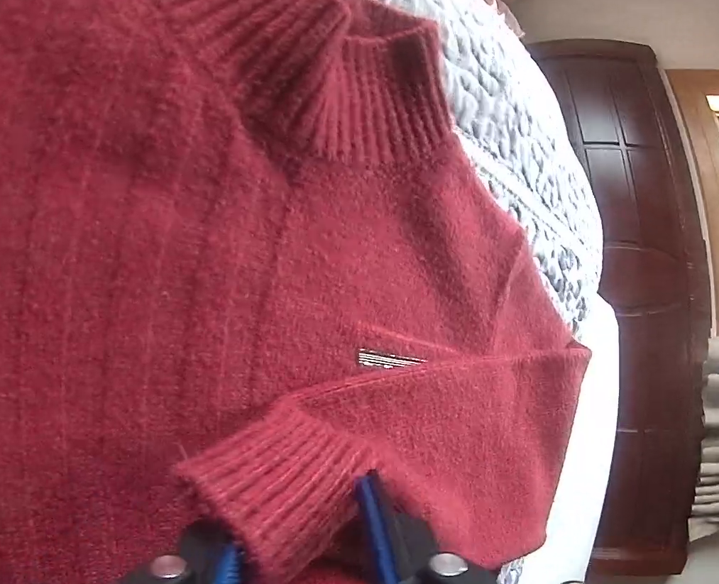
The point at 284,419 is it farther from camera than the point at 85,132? Yes
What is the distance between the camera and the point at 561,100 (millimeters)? 1283 mm
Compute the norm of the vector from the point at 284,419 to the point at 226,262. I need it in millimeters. 53 mm
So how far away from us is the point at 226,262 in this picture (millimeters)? 125 mm
